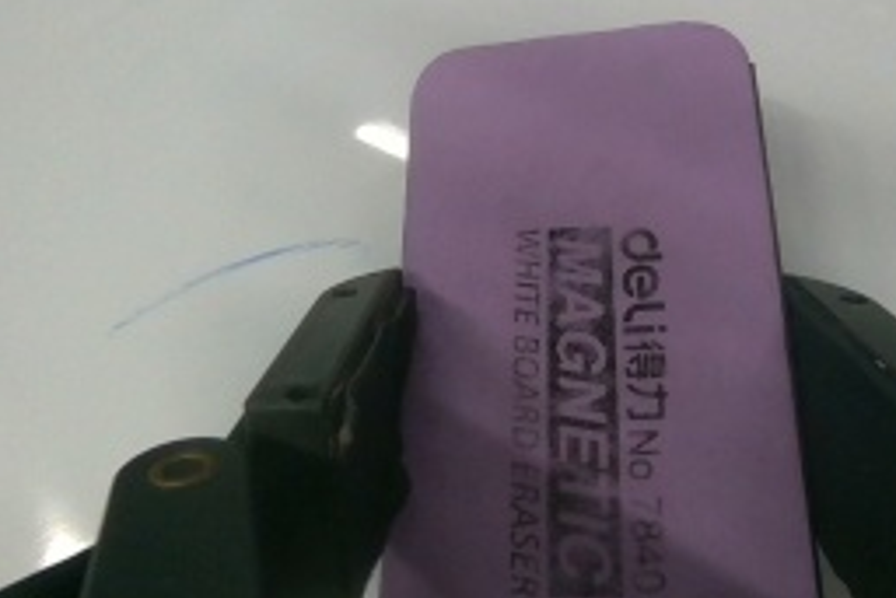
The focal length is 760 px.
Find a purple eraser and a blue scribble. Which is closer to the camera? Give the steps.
Purple eraser: pixel (600, 578), depth ≈ 7.9 cm
Blue scribble: pixel (341, 243), depth ≈ 14.0 cm
Depths: 7.9 < 14.0
Closer to the camera: purple eraser
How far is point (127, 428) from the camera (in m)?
0.13
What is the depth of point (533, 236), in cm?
9.3
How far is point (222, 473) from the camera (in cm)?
6.4
